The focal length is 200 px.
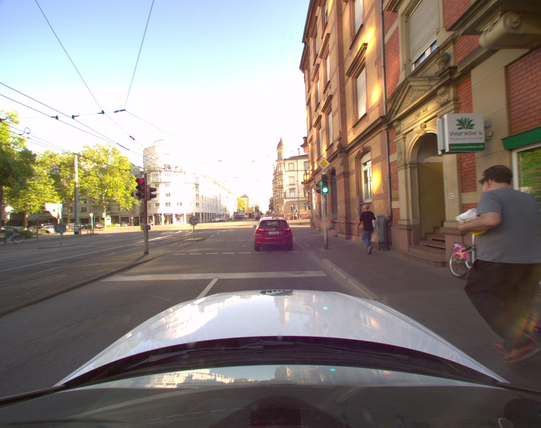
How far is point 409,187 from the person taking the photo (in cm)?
631

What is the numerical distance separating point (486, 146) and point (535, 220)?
2834mm

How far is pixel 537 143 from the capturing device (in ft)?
10.7

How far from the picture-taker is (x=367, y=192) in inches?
385

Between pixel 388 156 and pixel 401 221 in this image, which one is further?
pixel 388 156

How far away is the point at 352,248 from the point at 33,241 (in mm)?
24977

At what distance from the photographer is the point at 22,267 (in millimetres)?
6477

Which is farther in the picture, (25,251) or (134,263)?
(25,251)

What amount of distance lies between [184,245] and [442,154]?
10.8 meters

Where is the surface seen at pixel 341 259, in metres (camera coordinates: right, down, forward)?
(2.11, 1.44, 6.30)

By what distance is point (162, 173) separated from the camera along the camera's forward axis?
192ft

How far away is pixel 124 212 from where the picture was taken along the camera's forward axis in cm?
6563

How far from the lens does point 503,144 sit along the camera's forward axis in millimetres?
3566

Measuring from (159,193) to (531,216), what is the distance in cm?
6755

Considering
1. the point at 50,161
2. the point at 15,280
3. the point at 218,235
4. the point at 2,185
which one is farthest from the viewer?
the point at 50,161

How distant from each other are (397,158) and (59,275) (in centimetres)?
1043

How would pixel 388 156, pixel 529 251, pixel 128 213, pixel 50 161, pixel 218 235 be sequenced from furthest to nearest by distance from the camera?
pixel 128 213 → pixel 50 161 → pixel 218 235 → pixel 388 156 → pixel 529 251

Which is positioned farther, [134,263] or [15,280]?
[134,263]

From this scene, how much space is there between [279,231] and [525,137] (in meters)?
6.66

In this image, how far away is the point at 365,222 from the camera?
277 inches

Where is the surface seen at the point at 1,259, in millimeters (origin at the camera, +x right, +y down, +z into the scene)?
(-10818, 1835, 8020)

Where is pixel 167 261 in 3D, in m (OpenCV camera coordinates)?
(-3.76, 1.67, 7.09)

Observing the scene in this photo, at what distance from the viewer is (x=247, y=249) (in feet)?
29.9
